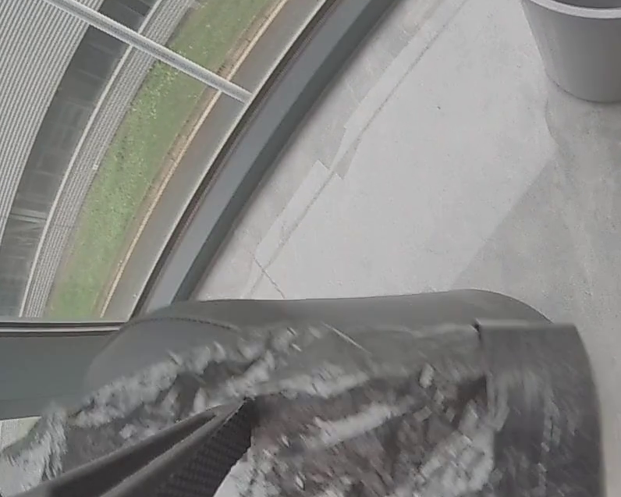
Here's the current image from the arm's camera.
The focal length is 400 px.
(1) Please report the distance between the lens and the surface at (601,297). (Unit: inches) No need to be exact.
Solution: 16
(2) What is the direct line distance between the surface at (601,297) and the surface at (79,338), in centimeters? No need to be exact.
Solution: 89
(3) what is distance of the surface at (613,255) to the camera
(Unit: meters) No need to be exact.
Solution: 0.41
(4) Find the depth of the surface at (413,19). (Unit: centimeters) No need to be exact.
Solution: 60
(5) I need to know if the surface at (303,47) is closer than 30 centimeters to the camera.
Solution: Nope.
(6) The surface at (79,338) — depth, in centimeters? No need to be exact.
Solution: 78
